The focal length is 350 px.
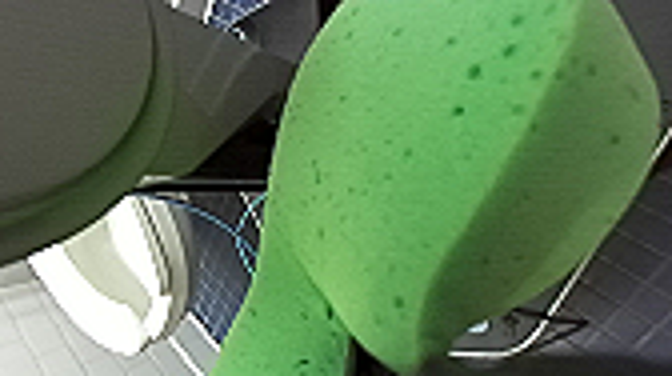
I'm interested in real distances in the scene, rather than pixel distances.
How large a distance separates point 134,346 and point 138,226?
0.735ft

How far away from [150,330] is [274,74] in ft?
1.948

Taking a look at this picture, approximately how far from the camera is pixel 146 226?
22.80 inches

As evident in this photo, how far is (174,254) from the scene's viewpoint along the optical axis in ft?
1.936

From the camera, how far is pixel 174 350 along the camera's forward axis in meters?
1.053

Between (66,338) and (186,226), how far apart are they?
70.1 centimetres

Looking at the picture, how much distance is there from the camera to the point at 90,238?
0.806 meters

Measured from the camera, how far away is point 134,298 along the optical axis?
716 mm

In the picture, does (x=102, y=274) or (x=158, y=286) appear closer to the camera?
(x=158, y=286)

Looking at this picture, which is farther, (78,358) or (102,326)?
(78,358)

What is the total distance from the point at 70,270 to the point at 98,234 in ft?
0.360

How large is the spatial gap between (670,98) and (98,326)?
898mm

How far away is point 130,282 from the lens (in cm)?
75.9

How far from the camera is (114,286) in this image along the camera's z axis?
734mm

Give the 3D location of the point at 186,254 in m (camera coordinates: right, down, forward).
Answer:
(-0.244, 0.109, 0.606)

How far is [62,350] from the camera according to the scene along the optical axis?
0.949 metres

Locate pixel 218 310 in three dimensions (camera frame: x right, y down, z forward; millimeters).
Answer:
(-336, 369, 1082)

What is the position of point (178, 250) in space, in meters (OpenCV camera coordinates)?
(-0.253, 0.100, 0.594)

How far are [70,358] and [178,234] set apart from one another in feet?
2.203

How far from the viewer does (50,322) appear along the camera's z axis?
1004 millimetres
